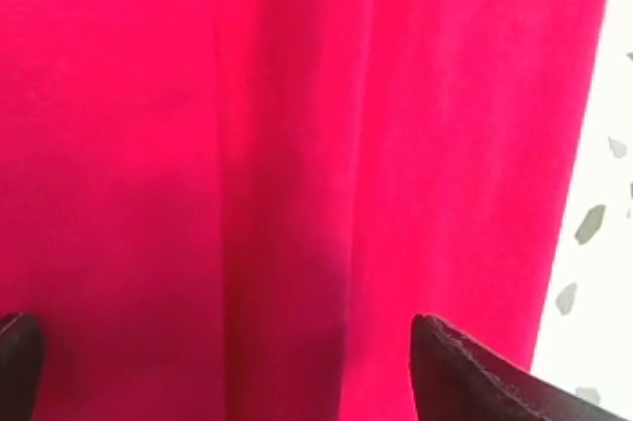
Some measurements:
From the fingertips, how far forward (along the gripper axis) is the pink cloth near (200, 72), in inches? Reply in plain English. That'd be 1.4 inches.
